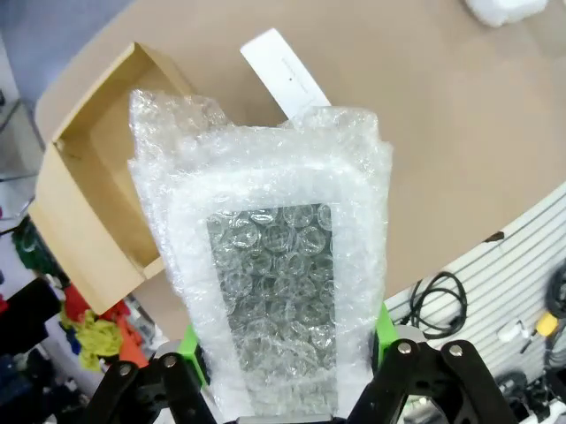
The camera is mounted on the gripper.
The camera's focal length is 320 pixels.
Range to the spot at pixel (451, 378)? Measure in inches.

roughly 3.2 inches

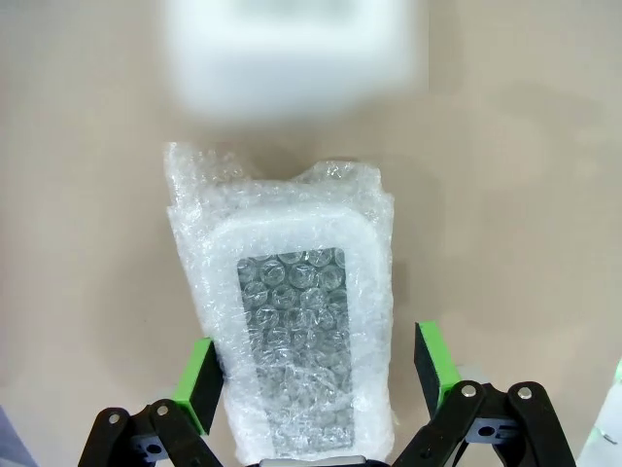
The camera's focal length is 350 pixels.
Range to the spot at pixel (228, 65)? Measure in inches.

roughly 3.9 inches

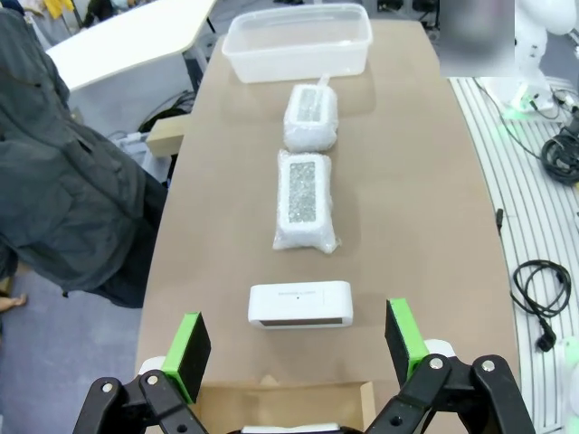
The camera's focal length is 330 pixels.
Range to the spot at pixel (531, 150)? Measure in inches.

roughly 27.2 inches

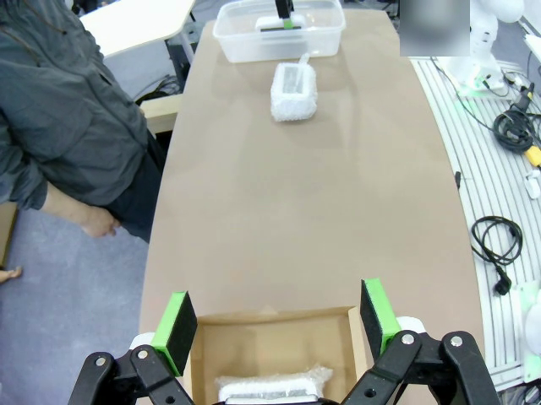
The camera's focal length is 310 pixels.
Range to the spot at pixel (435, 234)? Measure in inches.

roughly 19.5 inches

